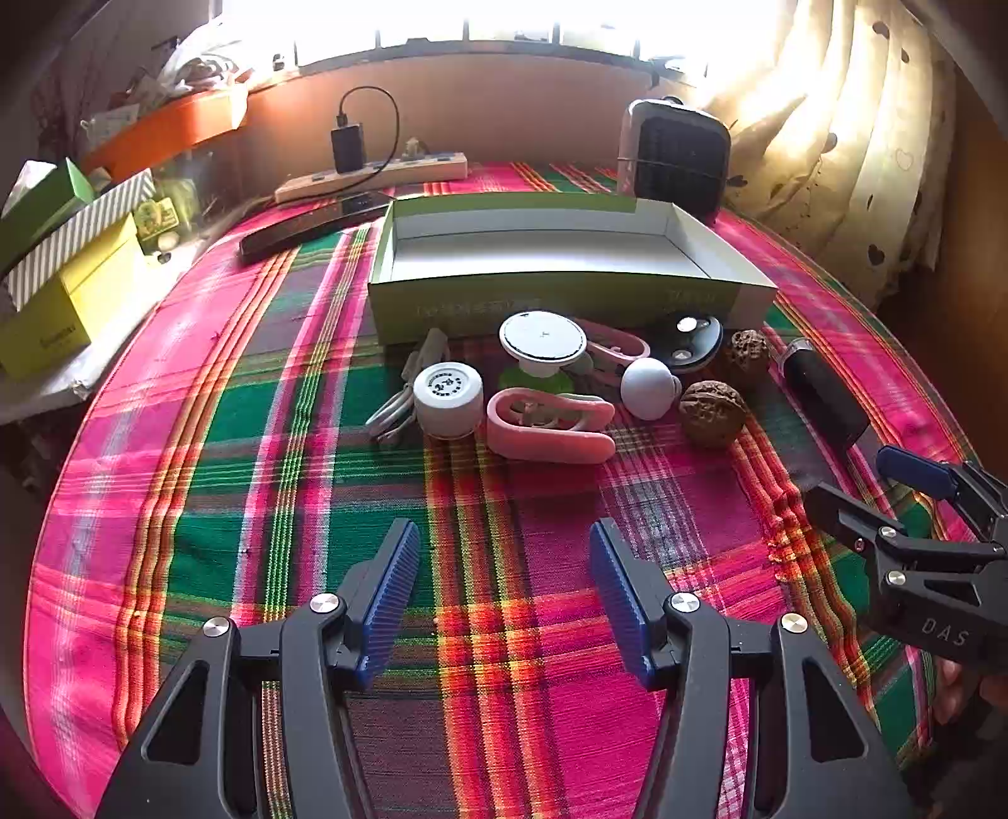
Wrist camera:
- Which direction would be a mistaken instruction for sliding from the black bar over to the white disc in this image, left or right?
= left
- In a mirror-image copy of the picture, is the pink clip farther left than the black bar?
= yes
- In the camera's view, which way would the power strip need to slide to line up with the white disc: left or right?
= right
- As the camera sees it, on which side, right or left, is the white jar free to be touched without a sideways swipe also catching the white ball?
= left
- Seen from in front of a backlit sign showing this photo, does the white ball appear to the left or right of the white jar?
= right
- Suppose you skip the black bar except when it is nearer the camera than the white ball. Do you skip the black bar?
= yes
